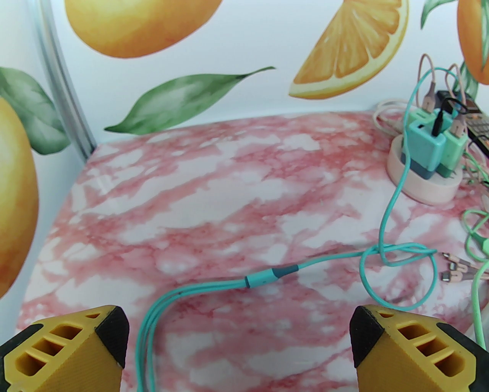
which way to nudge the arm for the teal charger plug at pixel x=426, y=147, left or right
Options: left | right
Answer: right
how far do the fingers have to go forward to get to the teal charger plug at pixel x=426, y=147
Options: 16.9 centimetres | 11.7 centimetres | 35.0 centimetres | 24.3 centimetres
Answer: 11.7 centimetres
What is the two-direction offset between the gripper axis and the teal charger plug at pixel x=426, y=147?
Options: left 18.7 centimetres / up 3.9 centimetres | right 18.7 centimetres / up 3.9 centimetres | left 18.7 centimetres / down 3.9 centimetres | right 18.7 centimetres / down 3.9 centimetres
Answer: right 18.7 centimetres / up 3.9 centimetres
